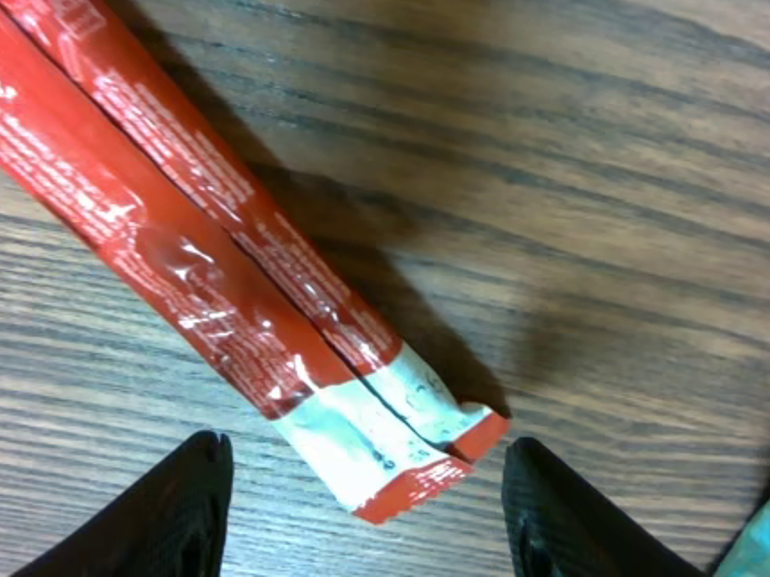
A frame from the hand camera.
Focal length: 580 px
Q1. Relative to the gripper, how far over to the left or right is the red packet at column 162, row 217? Round it. Reply in plain English.
A1. Close to 3 centimetres left.

Q2. Which vertical adjustment, up or down in the camera picture, aims the jaws straight at the red packet at column 162, row 217? Reply in plain English.
A2. Up, in the image.

Q3. Tell me the distance from the camera to the red packet at column 162, row 217. Round it. Reply in plain English.
A3. Its depth is about 8 centimetres.

